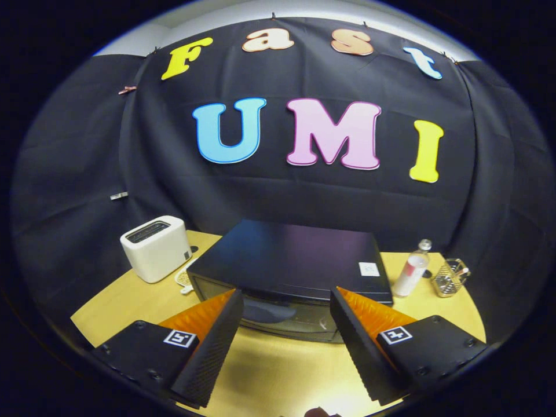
Q: Camera-to-white slot toaster located at (156, 248) range (centimeters)?
A: 45.1 centimeters or so.
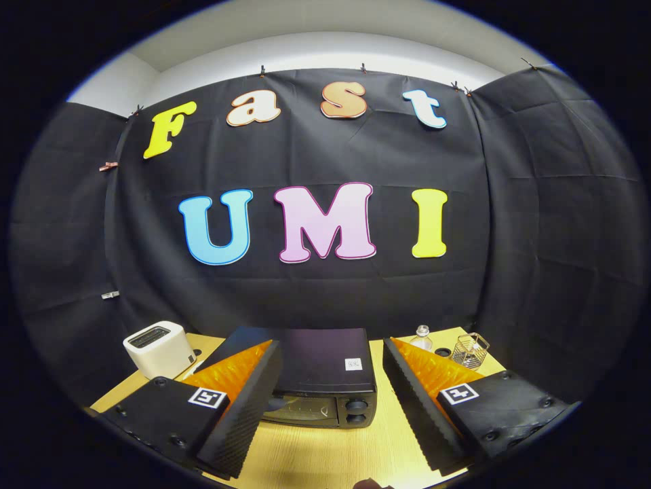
Q: Camera-to-pale toaster located at (159, 348) range (centimeters)?
A: 41.4 centimeters or so.
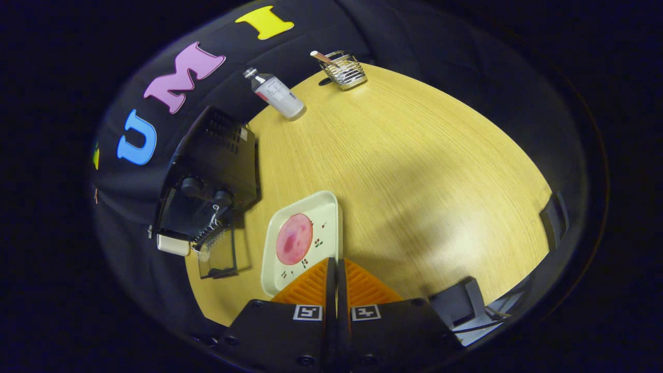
Q: Camera-to-point (319, 196) range (centimeters)?
A: 21.3 centimeters or so.
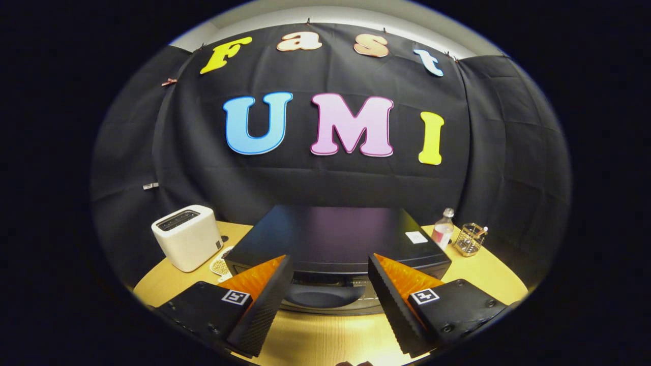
Q: Camera-to-black toaster oven located at (335, 239) range (centimeters)?
A: 24.7 centimeters or so.
